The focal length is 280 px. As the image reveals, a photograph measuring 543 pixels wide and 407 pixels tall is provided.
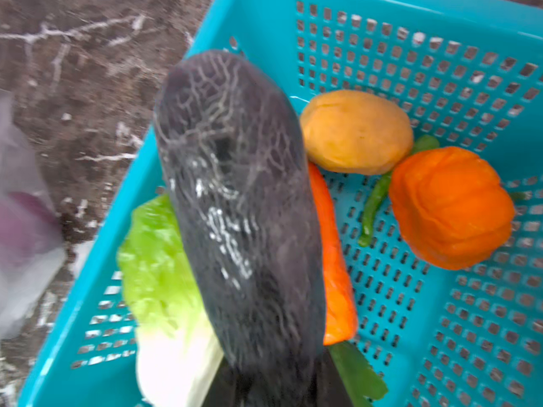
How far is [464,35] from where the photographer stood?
0.533 feet

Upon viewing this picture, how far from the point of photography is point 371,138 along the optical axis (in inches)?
8.09

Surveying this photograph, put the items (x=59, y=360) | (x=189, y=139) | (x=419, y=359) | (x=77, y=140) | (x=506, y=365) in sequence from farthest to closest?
(x=77, y=140) → (x=419, y=359) → (x=59, y=360) → (x=506, y=365) → (x=189, y=139)

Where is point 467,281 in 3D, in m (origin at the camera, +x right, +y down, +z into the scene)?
(0.145, 0.054, 0.207)

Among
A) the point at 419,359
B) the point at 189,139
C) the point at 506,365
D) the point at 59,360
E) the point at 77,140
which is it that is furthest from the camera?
the point at 77,140

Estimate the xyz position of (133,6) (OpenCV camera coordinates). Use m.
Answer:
(-0.176, -0.236, 0.361)

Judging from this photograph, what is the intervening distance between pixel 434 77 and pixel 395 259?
0.135m

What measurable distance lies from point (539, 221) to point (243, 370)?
19.8 cm

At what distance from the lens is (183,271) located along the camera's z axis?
0.167 m

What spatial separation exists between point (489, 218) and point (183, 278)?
0.605 ft

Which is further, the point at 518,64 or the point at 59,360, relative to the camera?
the point at 59,360

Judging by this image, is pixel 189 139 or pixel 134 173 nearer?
pixel 189 139

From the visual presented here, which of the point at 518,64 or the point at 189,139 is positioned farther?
the point at 518,64

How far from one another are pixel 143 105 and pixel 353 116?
24.9cm

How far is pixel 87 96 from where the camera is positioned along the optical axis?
35.3cm

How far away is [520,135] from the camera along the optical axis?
0.188m

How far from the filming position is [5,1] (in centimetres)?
42.0

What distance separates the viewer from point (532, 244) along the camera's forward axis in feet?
0.568

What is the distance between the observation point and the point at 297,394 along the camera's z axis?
0.234ft

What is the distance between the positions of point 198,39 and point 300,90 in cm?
11.0

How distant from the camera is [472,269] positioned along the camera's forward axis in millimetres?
206

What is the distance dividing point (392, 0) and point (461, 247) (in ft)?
0.478

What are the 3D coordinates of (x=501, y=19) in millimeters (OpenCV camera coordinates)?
(123, -92, 150)
